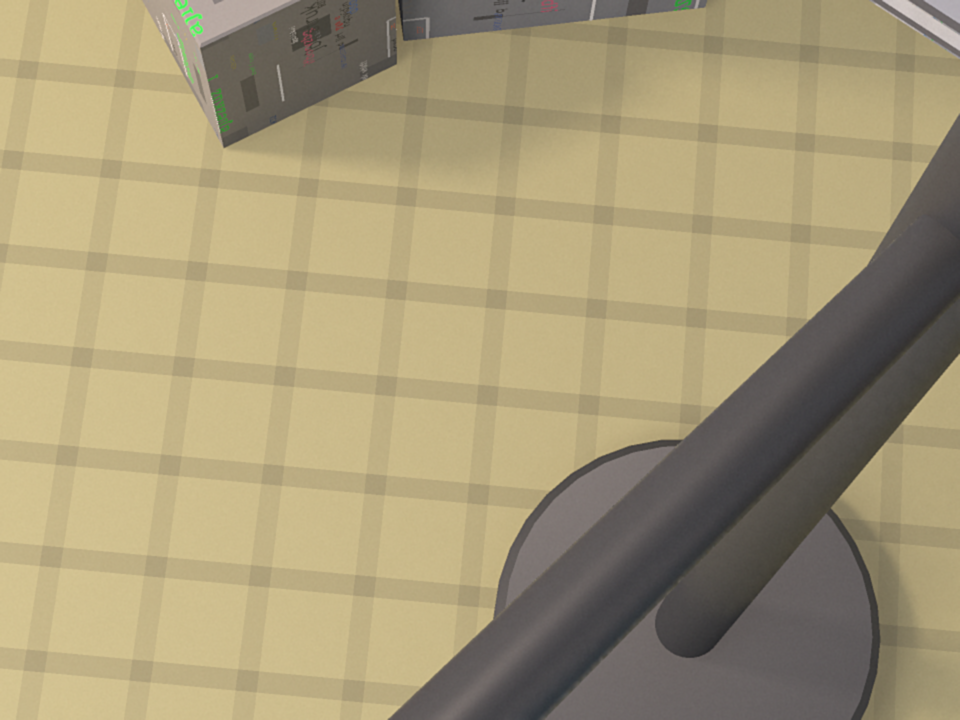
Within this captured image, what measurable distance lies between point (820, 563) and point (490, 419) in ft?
0.35

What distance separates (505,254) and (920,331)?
383 millimetres

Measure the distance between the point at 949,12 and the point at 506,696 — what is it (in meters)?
0.49

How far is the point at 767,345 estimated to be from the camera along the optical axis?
63.8 centimetres

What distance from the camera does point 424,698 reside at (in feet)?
0.70

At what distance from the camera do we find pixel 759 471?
0.794 feet

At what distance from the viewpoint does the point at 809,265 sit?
646 millimetres

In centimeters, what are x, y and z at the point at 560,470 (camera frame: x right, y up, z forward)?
(2.4, -3.3, 62.5)

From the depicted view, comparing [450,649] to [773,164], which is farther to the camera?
[773,164]

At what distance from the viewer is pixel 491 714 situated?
213 millimetres

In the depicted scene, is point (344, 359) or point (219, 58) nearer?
point (219, 58)

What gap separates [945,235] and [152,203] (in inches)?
16.17

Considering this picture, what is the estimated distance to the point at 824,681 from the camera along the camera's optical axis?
1.949ft

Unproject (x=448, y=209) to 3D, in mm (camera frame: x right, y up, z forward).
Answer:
(-10, 47, 648)

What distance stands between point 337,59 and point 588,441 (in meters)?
0.14

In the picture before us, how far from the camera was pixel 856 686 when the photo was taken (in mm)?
594

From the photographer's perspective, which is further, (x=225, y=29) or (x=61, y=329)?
(x=61, y=329)

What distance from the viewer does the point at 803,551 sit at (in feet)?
1.99

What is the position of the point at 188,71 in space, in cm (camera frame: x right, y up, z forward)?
(-9.0, 8.9, 63.9)

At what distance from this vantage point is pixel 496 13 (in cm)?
65.4

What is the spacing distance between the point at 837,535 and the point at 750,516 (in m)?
0.18
